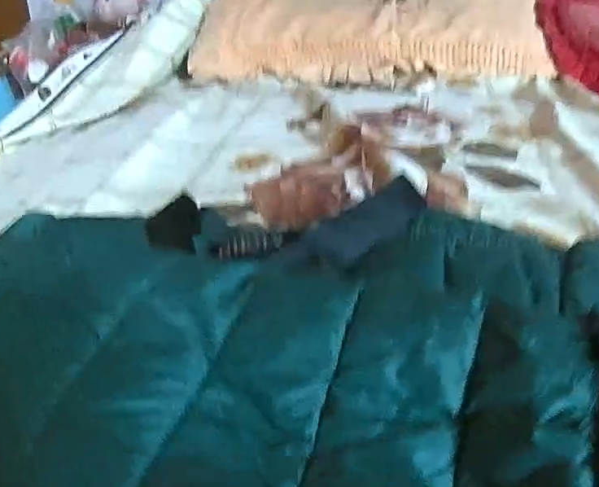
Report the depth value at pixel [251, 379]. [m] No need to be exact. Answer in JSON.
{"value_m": 0.17}
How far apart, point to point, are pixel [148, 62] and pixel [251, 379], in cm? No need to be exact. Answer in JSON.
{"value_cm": 88}
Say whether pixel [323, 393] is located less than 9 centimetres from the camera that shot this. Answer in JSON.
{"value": false}
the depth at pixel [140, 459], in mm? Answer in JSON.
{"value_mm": 143}
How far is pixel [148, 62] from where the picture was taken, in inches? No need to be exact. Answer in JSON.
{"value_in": 35}
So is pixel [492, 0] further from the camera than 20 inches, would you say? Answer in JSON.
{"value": true}
